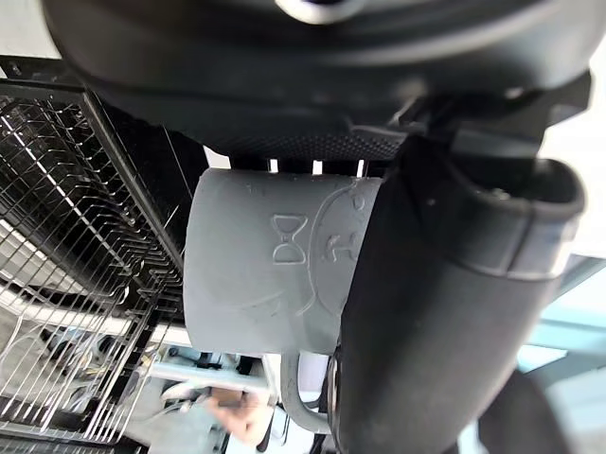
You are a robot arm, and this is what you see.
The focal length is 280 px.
Can you see whether pixel (x=335, y=151) or pixel (x=489, y=274) is farther from the camera?
=> pixel (x=335, y=151)
Depth of pixel (x=98, y=283) from the viewer?
=> approx. 55.0 centimetres
Work out whether pixel (x=534, y=26) or pixel (x=167, y=284) is the more distant one.
=> pixel (x=167, y=284)
So how far away from us is pixel (x=237, y=319) in this picture?
=> approx. 8.9 centimetres
I'd like to know the distance between pixel (x=237, y=319) and pixel (x=534, y=26).
=> approx. 9.2 centimetres
